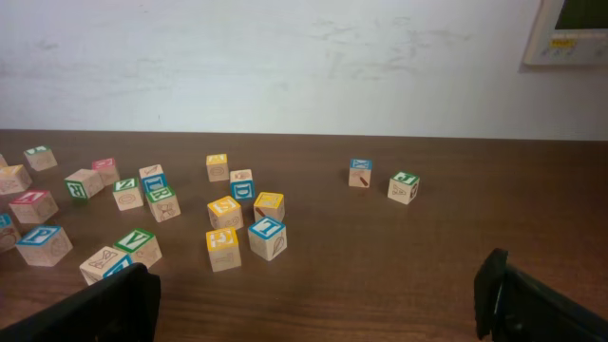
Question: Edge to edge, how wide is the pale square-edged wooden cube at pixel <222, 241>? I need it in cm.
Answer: 3.0 cm

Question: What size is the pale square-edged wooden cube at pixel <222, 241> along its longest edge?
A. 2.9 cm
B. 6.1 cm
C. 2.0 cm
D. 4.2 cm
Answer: D

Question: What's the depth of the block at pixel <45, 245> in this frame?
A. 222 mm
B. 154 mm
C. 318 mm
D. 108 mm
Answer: C

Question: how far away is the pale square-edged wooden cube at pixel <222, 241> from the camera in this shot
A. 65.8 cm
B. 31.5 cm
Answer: B

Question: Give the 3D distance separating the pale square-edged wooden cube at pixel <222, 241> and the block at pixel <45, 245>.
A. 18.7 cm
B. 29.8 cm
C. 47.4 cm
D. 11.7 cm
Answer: A

